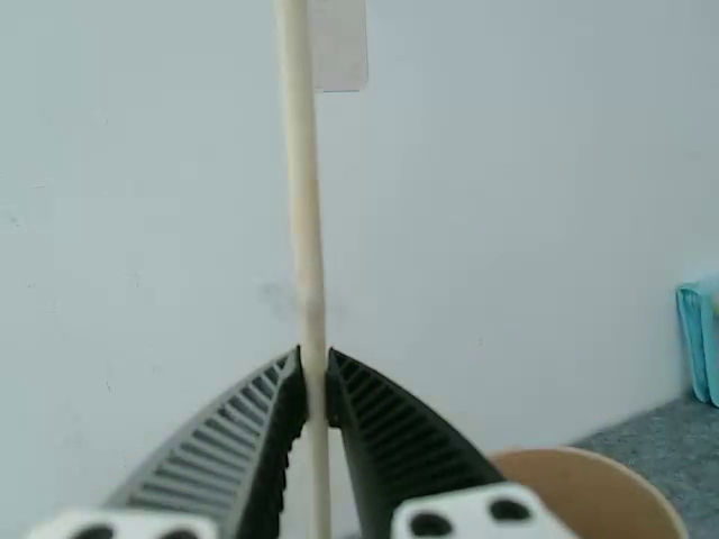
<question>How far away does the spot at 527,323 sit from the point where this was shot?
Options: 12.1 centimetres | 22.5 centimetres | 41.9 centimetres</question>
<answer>41.9 centimetres</answer>
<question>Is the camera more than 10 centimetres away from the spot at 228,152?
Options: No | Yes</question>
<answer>Yes</answer>
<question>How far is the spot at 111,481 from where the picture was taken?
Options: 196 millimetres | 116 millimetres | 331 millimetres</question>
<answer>331 millimetres</answer>
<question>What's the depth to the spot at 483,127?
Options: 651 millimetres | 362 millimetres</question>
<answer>362 millimetres</answer>
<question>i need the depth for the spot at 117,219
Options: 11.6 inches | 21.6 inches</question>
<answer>11.6 inches</answer>
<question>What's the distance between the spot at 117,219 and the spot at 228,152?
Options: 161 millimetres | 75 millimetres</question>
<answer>75 millimetres</answer>
